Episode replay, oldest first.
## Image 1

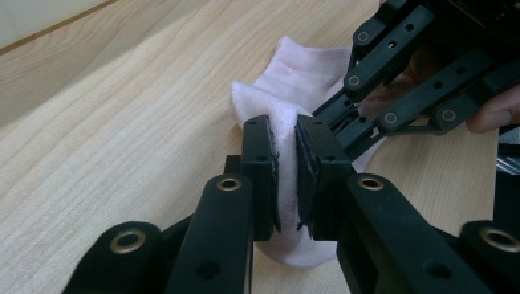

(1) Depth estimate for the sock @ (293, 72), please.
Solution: 19.5 centimetres
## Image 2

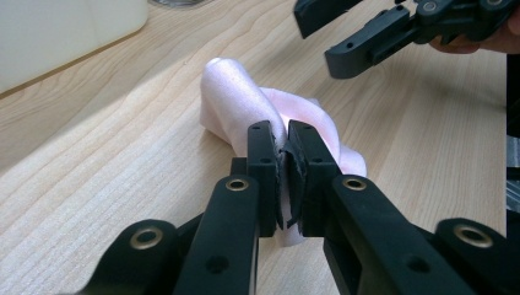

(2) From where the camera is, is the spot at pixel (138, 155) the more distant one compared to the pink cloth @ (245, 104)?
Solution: yes
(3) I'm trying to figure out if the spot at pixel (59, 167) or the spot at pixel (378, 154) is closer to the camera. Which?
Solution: the spot at pixel (59, 167)
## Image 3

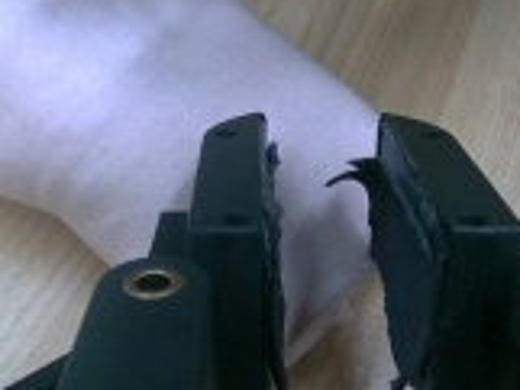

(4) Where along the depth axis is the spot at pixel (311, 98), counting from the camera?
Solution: 10.2 centimetres
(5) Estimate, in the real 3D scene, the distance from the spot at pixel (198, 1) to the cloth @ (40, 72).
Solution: 2.6 centimetres
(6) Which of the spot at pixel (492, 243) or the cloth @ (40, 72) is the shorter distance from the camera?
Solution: the spot at pixel (492, 243)
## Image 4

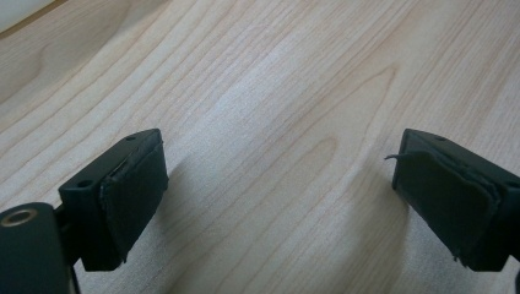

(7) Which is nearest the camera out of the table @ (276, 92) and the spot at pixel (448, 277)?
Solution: the spot at pixel (448, 277)
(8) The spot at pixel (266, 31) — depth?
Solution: 13.0 centimetres
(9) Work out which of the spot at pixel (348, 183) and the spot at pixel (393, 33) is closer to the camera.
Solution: the spot at pixel (348, 183)
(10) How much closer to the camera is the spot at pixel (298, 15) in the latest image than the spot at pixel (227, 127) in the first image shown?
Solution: 2.8 centimetres
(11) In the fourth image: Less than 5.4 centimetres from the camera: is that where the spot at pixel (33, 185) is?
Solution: no
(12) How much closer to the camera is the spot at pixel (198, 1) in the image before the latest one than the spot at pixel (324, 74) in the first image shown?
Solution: 9.1 centimetres
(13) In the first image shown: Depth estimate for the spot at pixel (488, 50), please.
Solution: 12.0 centimetres
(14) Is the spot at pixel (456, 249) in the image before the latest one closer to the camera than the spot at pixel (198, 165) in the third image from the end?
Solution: yes
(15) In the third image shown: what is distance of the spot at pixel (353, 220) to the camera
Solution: 9.7 centimetres
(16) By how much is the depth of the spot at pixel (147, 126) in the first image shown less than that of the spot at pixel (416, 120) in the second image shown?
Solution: 5.6 centimetres
